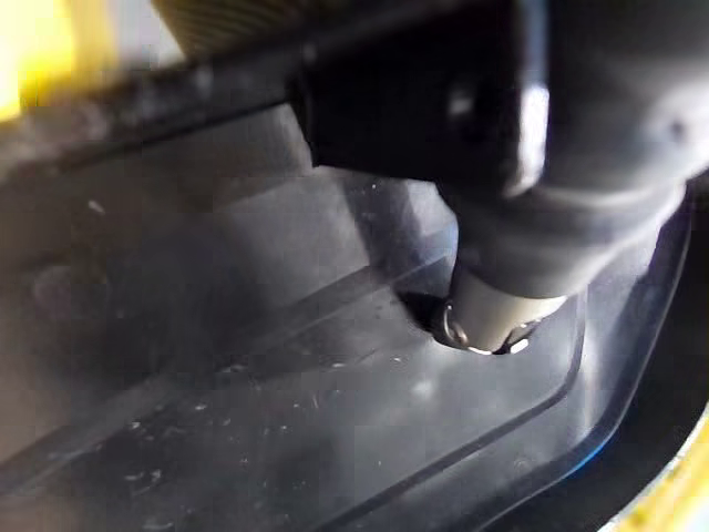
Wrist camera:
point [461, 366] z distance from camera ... 6 inches
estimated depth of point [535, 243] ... 3 inches
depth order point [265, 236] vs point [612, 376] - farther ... point [612, 376]
